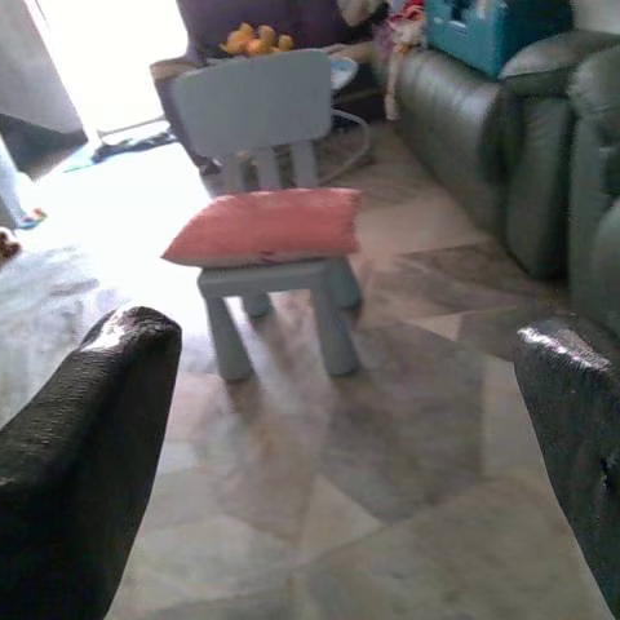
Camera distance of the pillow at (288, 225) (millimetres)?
Measured from the camera, the pillow at (288, 225) is 1083 millimetres away.
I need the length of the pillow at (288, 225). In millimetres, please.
Lengthwise, the pillow at (288, 225) comes in at around 392 millimetres.
